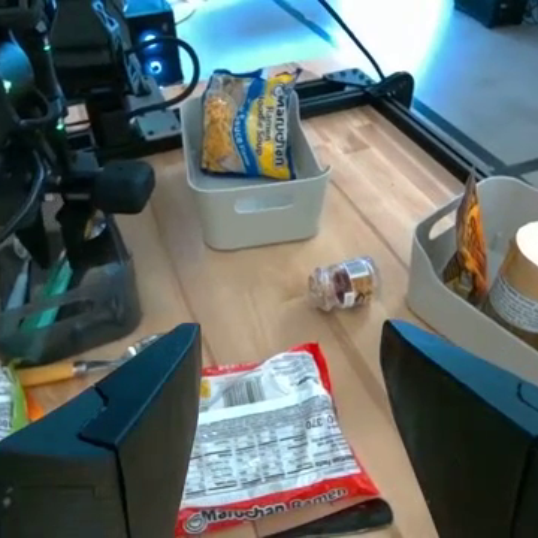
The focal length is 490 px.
### Before I do anything, I need to know how wide the packet at pixel <250, 102> is. Roughly is fine. Answer in a sentence.
It's about 94 millimeters across.

